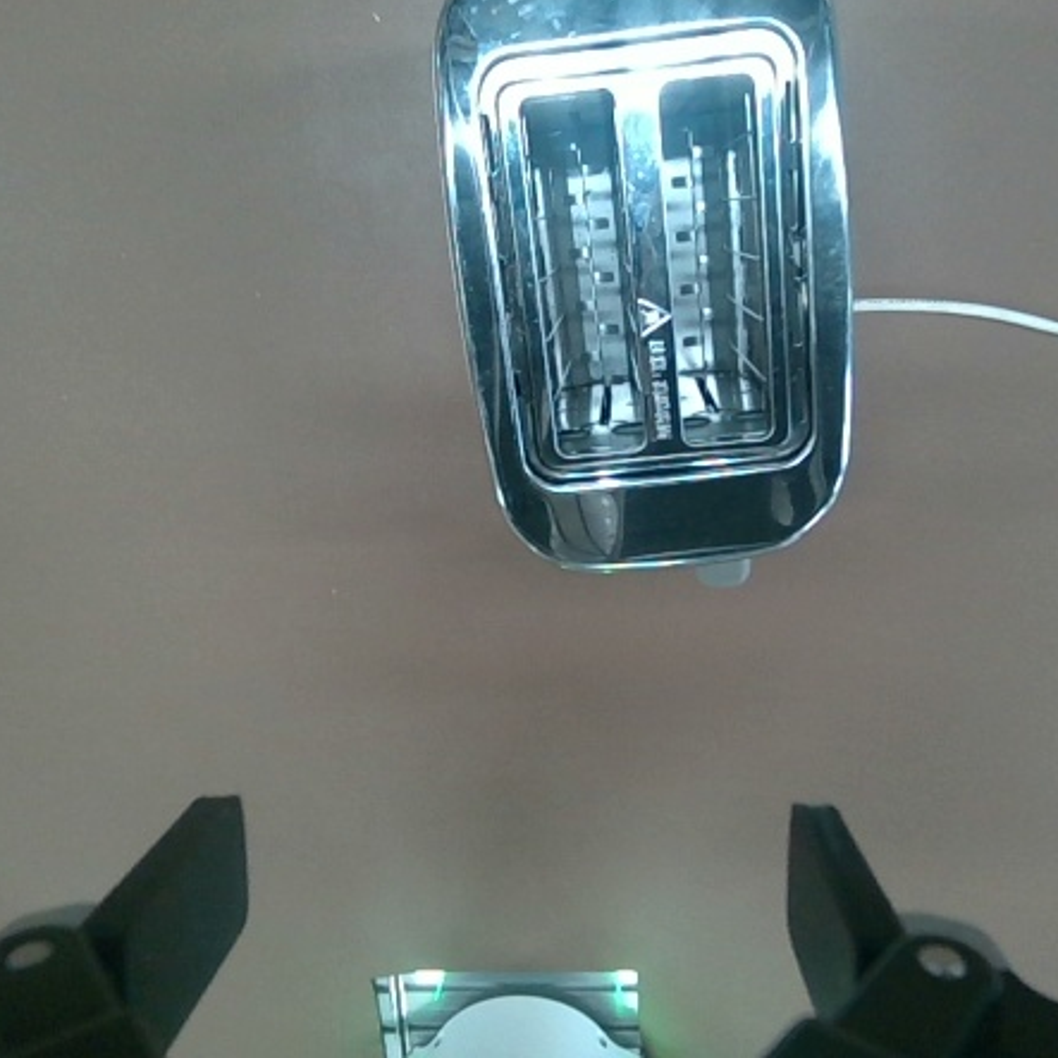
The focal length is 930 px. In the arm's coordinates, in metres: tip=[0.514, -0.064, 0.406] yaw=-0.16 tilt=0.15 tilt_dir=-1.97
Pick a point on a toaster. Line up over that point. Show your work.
Toaster: pixel (648, 247)
Spot straight below the gripper: (574, 491)
Offset right in the picture ~ 0.030 m
Offset up in the picture ~ 0.097 m
Picture right, in the arm's axes = (cos(yaw), sin(yaw)) = (cos(-0.16), sin(-0.16)) = (0.987, -0.159)
Picture up, in the arm's axes = (-sin(yaw), cos(yaw)) = (0.159, 0.987)
Move = offset right * picture right + offset up * picture up = 0.030 * (0.987, -0.159) + 0.097 * (0.159, 0.987) = (0.045, 0.091) m
Target = tip + move = (0.514, -0.064) + (0.045, 0.091) = (0.559, 0.027) m
Distance to move = sqrt(0.045**2 + 0.091**2) = 0.102 m
Lined up to begin with (within 0.02 m)? 0.102 >= 0.02, so no
